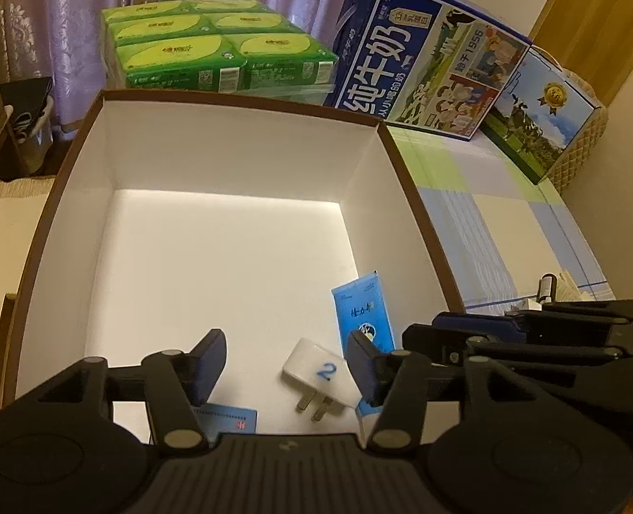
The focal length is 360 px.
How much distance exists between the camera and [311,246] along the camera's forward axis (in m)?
0.34

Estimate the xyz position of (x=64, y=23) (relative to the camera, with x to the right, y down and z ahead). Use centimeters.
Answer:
(-93.6, -88.9, 87.2)

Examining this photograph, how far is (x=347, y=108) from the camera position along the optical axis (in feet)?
1.56

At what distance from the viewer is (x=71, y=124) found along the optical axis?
1.22 meters

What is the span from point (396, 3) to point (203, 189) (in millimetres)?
318

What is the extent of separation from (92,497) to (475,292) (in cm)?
40.6

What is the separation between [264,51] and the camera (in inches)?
14.16

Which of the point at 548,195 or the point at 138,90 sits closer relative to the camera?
the point at 138,90

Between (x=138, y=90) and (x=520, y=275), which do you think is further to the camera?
(x=520, y=275)

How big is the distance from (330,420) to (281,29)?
46.8cm

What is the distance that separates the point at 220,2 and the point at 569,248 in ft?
2.30

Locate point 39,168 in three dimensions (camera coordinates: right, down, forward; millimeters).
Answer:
(-1083, -346, 1059)

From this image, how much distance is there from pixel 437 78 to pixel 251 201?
335 millimetres

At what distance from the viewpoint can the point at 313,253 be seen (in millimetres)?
339

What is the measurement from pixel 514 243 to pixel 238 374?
1.353 feet

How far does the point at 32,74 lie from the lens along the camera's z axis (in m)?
0.97

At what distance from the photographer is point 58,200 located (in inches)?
6.61

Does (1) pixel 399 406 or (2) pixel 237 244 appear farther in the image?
(2) pixel 237 244

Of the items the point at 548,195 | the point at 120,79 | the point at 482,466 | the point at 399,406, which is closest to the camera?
the point at 482,466

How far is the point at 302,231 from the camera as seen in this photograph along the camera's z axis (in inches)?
13.76

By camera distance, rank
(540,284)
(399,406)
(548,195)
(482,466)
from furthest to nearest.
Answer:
(548,195) → (540,284) → (399,406) → (482,466)

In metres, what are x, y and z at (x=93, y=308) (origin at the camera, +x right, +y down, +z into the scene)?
(-0.176, 0.043, 0.241)

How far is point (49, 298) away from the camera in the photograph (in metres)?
0.16
